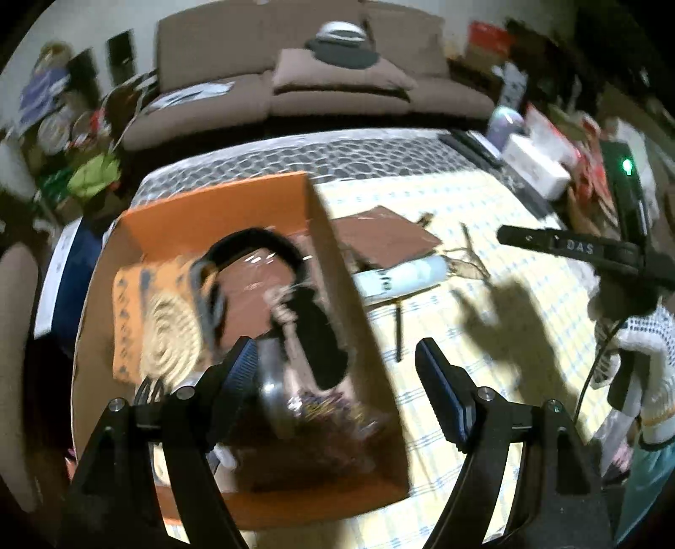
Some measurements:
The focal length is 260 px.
Can you see whether the white tube at (401, 277) or the brown notebook at (384, 237) is farther from the camera?
the brown notebook
Quick one: depth of the yellow checked cloth at (485, 220)?
about 413 mm
depth from camera for the point at (541, 292)
about 326 mm
Quick one: depth of the dark pen at (398, 334)?
about 284 mm
Is the point at (203, 191) more remote from the camera than the orange box at (236, 220)? Yes or no?
no
